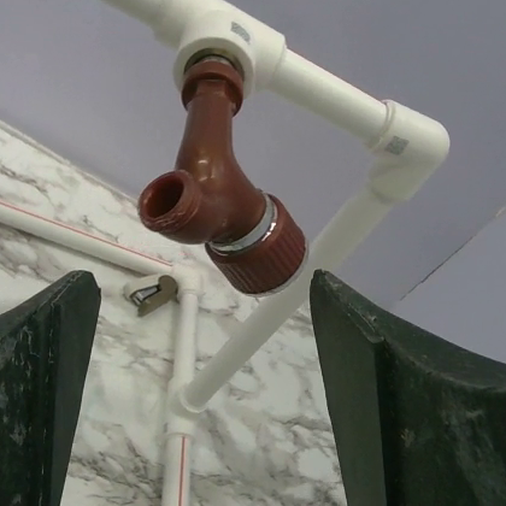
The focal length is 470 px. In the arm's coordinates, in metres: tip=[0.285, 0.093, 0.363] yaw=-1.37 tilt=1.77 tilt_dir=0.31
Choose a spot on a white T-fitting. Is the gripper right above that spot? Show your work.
White T-fitting: pixel (221, 30)
Where the gripper would land: below the image
Offset right in the image ≈ -0.016 m
Offset up in the image ≈ 0.106 m
Image right, in the arm's axes = (cos(yaw), sin(yaw)) = (cos(-1.37), sin(-1.37)) = (0.199, -0.980)
Image up, in the arm's axes = (-sin(yaw), cos(yaw)) = (0.980, 0.199)
Move = offset right × image right + offset up × image up = -0.016 × (0.199, -0.980) + 0.106 × (0.980, 0.199) = (0.101, 0.037) m
Goal = tip + move = (0.285, 0.093) + (0.101, 0.037) = (0.386, 0.130) m
Length of the move = √(0.101² + 0.037²) = 0.108 m
Lined up (within 0.02 m)? 0.108 ≥ 0.02, so no
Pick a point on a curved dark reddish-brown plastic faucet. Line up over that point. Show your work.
Curved dark reddish-brown plastic faucet: pixel (215, 183)
Where the gripper would land: below the image
Offset right in the image ≈ -0.007 m
Offset up in the image ≈ 0.022 m
Image right, in the arm's axes = (cos(yaw), sin(yaw)) = (cos(-1.37), sin(-1.37)) = (0.199, -0.980)
Image up, in the arm's axes = (-sin(yaw), cos(yaw)) = (0.980, 0.199)
Move = offset right × image right + offset up × image up = -0.007 × (0.199, -0.980) + 0.022 × (0.980, 0.199) = (0.020, 0.011) m
Goal = tip + move = (0.285, 0.093) + (0.020, 0.011) = (0.305, 0.104) m
Length of the move = √(0.020² + 0.011²) = 0.023 m
Lined up to begin with (within 0.02 m)? 0.023 ≥ 0.02, so no
